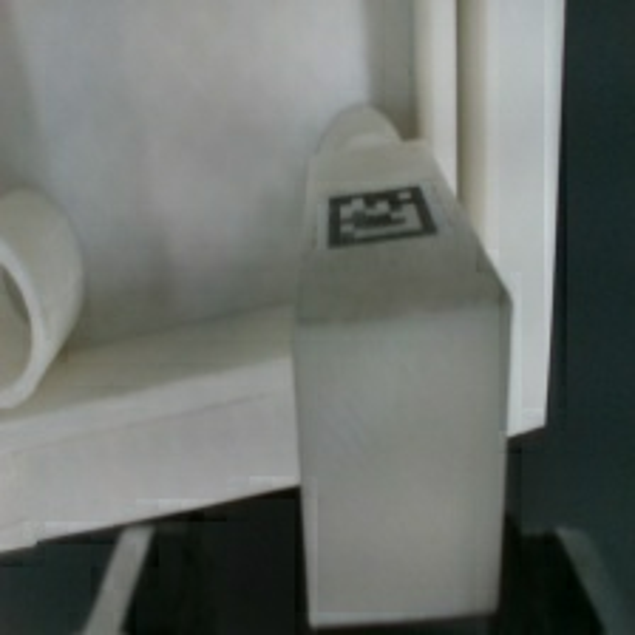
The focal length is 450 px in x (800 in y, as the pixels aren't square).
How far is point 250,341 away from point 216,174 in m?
0.032

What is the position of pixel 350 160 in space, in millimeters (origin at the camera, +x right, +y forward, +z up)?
(7, 116, 22)

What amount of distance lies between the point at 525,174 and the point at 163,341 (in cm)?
11.4

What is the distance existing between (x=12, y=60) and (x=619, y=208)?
0.643 ft

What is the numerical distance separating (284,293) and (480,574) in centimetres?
9.2

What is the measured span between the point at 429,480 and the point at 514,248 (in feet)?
0.243

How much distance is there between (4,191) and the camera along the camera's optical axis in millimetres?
143

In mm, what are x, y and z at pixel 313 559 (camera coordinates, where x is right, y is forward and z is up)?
(-1, 70, -22)

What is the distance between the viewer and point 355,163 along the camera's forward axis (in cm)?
11.3

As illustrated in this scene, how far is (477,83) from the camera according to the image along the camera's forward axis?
0.381ft

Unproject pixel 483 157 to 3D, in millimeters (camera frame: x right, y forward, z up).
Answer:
(43, 120, 23)

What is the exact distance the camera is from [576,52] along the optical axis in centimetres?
14.0

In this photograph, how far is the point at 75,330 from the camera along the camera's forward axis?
152mm

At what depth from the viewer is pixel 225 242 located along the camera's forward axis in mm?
148

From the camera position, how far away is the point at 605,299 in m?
0.159

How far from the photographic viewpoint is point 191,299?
0.152 metres

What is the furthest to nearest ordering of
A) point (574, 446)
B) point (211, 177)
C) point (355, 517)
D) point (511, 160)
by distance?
1. point (574, 446)
2. point (211, 177)
3. point (511, 160)
4. point (355, 517)

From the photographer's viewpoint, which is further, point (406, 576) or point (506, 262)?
point (506, 262)

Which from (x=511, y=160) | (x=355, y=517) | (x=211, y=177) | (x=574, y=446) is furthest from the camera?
(x=574, y=446)

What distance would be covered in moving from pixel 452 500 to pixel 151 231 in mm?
113

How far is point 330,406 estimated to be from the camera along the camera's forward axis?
0.063 meters

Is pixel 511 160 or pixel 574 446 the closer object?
pixel 511 160

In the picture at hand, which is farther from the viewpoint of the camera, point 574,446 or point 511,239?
point 574,446
